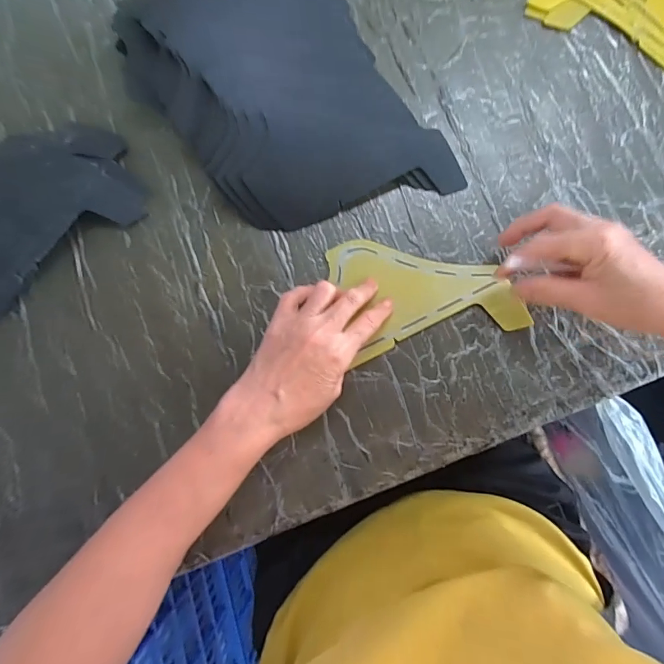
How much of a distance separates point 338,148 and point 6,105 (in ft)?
1.094

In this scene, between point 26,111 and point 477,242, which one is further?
point 26,111

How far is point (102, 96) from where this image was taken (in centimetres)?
41.6

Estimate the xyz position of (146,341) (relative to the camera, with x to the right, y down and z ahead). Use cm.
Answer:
(-16.4, 0.4, 39.3)

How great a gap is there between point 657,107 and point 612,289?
0.779 ft

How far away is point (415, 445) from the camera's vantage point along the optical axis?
36.0 cm

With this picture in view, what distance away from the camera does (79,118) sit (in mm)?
413

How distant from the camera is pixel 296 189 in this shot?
0.368m

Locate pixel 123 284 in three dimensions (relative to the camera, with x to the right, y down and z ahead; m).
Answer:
(-0.190, -0.048, 0.399)

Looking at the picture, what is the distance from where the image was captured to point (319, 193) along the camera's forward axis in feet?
1.221

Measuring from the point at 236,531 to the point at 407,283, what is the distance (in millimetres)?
255

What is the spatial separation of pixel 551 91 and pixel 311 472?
42.6 cm

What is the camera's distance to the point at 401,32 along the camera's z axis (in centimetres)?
37.9

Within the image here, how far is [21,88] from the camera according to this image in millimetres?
416

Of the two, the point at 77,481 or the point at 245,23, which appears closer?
the point at 245,23

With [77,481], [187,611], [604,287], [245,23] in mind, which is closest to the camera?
[604,287]

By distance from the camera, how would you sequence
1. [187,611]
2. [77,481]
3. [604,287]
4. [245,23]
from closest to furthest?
[604,287], [245,23], [77,481], [187,611]

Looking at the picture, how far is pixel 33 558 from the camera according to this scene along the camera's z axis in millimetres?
395

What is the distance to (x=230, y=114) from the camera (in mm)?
345

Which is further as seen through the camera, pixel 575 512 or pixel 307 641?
pixel 575 512

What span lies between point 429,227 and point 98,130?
33.5 cm

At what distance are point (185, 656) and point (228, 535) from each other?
0.478 m

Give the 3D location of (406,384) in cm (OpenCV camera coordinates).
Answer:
(6.8, 4.4, 36.5)
